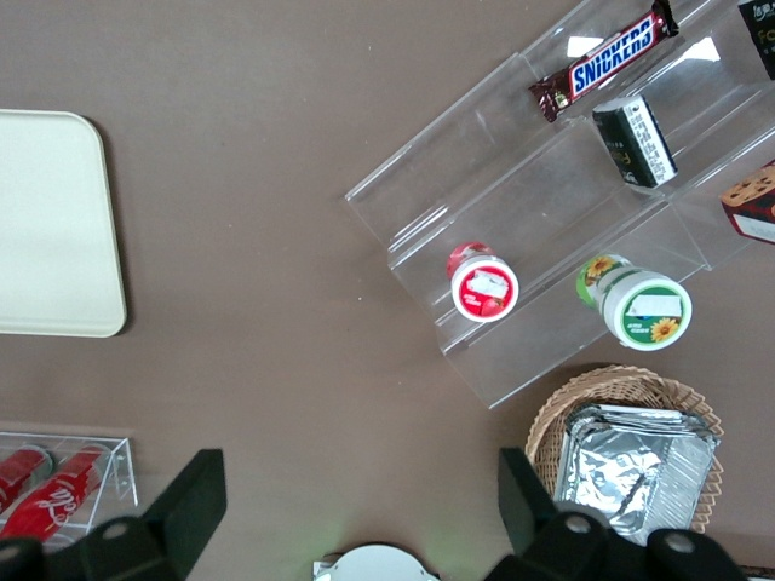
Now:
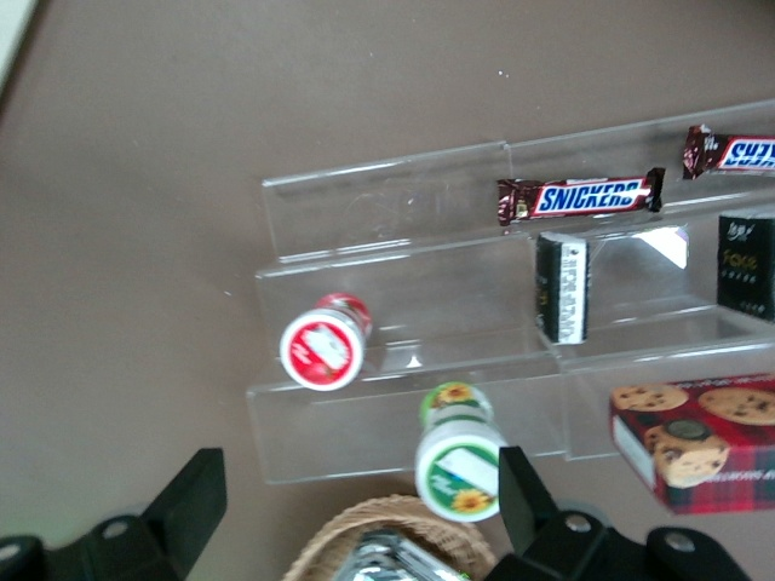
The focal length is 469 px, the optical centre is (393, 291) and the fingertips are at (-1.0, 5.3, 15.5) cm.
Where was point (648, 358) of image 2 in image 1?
[737, 157]
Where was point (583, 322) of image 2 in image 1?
[669, 158]
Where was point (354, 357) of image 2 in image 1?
[511, 281]
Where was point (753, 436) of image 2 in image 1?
out of view
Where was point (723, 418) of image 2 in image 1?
out of view
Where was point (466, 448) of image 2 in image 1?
[642, 293]
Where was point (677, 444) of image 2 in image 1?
out of view
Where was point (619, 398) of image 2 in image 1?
[731, 199]
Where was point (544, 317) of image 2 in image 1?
[633, 173]
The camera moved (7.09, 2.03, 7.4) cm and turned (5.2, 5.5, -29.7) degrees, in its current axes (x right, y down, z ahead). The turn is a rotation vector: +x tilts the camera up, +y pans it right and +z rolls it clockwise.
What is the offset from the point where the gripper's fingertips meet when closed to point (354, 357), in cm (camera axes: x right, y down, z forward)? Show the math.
Same point in image 1: (511, 281)
Lens distortion: small
With the camera's turn undone = (511, 281) rotated by (-5.2, -5.5, 29.7) degrees = (446, 369)
Parallax in x = 446 − 354 = 92 px
Pixels from centre = 446 − 393 = 53 px
Depth = (focal length × move right − pixels from centre × move ahead) / parallax = (469 × 7.09 − 53 × 7.4) / 92 = (3325.21 − 392.2) / 92 = 2933.01 / 92 = 31.9 cm
Right of the camera = (x − centre x) × depth / focal length = (354 − 393) × 31.9 / 469 = -2.7 cm
Down from the camera = (y − centre y) × depth / focal length = (357 − 291) × 31.9 / 469 = 4.5 cm
Offset = (right, down, depth) − fingertips = (-2.7, 4.5, 31.9) − (-1.0, 5.3, 15.5) = (-1.7, -0.8, 16.4) cm
Between the fingers? no
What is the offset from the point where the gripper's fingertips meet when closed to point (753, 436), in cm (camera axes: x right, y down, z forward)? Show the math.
Same point in image 1: out of view, so can't triangulate
Estimated depth ≈ 25.3 cm
Right of the camera ≈ 19.7 cm
Down from the camera ≈ 8.0 cm
Offset = (right, down, depth) − fingertips = (19.7, 8.0, 25.3) − (-1.0, 5.3, 15.5) = (20.7, 2.7, 9.8) cm
Between the fingers? no
